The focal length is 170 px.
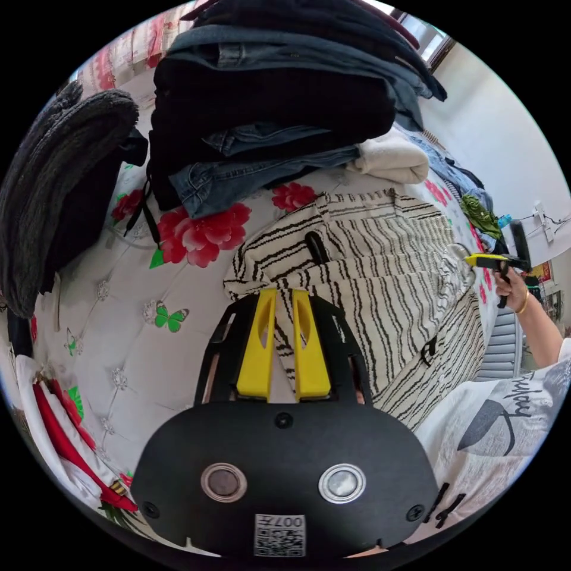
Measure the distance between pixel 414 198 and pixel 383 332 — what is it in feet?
1.278

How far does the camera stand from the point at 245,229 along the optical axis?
238 millimetres

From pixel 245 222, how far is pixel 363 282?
0.197 metres

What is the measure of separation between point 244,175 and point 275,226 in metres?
0.100

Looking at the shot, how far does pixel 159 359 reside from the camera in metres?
0.174

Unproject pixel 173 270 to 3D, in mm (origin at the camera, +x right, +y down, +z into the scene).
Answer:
(-160, -27, 205)

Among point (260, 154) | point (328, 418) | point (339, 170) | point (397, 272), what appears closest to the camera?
point (328, 418)

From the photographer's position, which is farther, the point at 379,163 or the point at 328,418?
the point at 379,163

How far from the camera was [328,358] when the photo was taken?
0.074 meters

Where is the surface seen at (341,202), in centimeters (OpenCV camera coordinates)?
(10.4, -16.6, 28.5)

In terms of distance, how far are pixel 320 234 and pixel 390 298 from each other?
145 millimetres

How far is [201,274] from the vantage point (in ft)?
0.695

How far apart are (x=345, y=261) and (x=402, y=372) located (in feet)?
0.681

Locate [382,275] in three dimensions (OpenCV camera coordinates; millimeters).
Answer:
(149, -23, 235)

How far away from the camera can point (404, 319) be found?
0.708ft

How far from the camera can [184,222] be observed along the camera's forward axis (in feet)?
0.735

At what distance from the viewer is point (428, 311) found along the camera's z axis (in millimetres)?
223

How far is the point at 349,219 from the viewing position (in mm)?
278

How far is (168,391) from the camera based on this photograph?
0.542ft

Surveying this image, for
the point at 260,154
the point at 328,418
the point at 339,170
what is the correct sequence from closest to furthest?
the point at 328,418 < the point at 260,154 < the point at 339,170

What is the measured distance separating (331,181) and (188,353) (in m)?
0.390

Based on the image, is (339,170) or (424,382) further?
(339,170)

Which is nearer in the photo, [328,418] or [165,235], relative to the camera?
[328,418]
